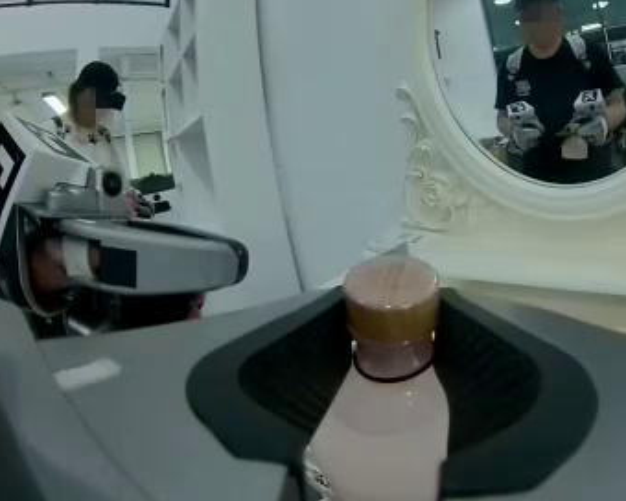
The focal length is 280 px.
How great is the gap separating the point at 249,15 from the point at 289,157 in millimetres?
610

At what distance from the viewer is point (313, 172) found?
0.899 m

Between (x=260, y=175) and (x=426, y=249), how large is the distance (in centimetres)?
76.7

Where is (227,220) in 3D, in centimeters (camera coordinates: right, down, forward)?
(-31.1, -10.0, 105.4)

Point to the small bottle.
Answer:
(376, 419)

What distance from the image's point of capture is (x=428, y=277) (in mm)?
92

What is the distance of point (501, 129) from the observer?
1.224 ft

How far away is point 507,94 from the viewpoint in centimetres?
33.9

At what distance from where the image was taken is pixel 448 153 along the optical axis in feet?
1.439

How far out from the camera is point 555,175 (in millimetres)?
330

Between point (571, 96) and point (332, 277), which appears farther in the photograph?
point (332, 277)

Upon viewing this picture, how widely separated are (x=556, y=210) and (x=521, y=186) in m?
0.070

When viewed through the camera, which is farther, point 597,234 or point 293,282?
point 293,282

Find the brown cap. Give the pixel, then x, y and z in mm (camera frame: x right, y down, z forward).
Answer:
(393, 308), at (23, 18, 86)

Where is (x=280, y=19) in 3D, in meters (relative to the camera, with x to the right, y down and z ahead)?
(-0.171, -0.786, 0.790)

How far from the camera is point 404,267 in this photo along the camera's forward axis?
9.8 centimetres

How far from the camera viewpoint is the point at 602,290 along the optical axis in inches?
9.37

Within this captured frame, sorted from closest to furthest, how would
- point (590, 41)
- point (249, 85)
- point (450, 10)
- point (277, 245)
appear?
point (590, 41) < point (450, 10) < point (249, 85) < point (277, 245)

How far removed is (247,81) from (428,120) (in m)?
0.805
